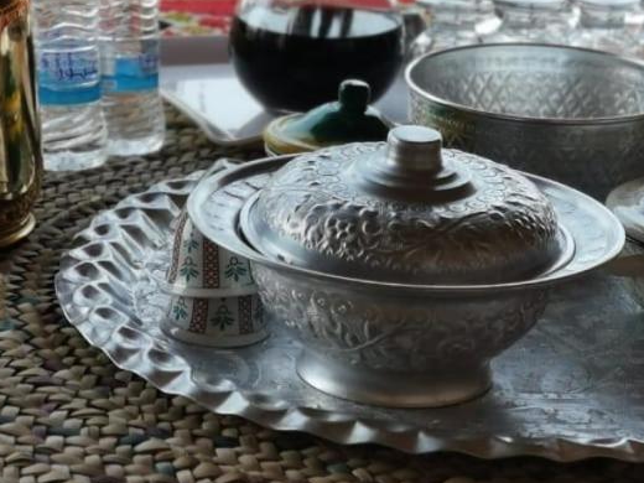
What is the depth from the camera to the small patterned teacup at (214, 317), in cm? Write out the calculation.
Edges: (161, 322), (267, 320)
Real size across the view ≈ 5.2 cm
Size in pixels = sqrt((267 - 161)^2 + (322 - 320)^2) = 106 px
Focal length ≈ 1900 px
Depth = focal length * real size / size in pixels = 1900 * 5.2 / 106 = 93.2 cm
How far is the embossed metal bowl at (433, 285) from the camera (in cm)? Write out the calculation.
Edges: (194, 228), (622, 228)
Real size across the view ≈ 19.3 cm
Size in pixels = 622 - 194 = 428 px
Depth = focal length * real size / size in pixels = 1900 * 19.3 / 428 = 85.7 cm
